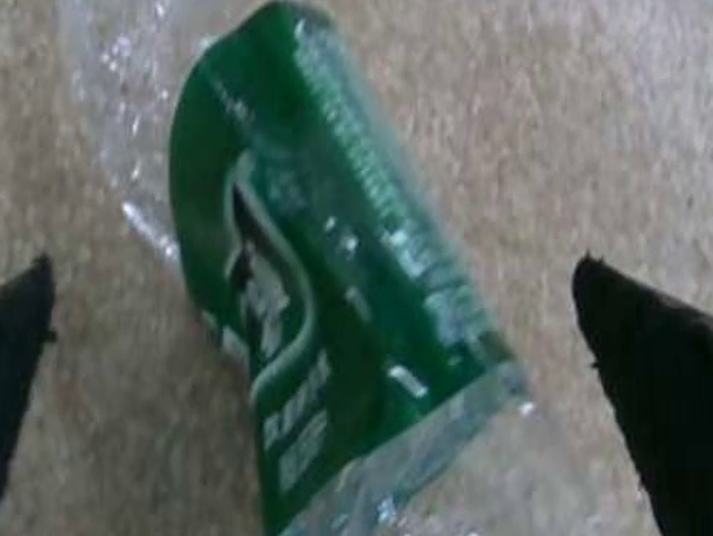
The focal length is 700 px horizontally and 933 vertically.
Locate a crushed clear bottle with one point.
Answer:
(330,353)

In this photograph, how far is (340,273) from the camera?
0.356ft

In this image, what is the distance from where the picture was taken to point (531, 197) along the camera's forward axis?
0.230 metres

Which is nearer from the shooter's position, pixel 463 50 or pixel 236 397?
pixel 236 397

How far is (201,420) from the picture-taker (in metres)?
0.149

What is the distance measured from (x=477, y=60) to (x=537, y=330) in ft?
0.237

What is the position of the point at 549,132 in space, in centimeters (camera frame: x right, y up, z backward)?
(6.4, 3.5, -24.6)

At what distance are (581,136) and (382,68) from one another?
0.268 feet

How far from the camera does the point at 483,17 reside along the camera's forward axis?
249 millimetres

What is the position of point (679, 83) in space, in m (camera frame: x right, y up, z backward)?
(0.130, 0.056, -0.302)

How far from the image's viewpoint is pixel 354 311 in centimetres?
10.7

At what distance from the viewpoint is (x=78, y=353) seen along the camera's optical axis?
139mm

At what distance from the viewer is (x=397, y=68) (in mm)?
218

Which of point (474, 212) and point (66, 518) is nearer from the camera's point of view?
point (66, 518)

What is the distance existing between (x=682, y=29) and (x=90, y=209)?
0.876ft

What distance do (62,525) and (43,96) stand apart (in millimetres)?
74

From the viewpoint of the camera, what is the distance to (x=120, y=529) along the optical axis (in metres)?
0.133

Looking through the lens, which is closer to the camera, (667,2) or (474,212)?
(474,212)
